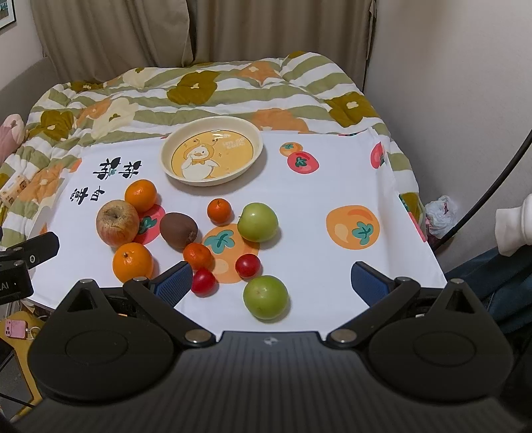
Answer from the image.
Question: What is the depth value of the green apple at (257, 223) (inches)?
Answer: 12.9 in

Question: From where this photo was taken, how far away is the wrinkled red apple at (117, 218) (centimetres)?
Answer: 31.3 cm

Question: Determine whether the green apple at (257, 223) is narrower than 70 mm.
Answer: Yes

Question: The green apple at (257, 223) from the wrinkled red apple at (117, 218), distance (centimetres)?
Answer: 20.7 cm

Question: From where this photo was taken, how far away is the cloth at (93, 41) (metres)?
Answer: 1.027 m

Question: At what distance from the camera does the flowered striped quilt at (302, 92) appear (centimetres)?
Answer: 91.4 cm

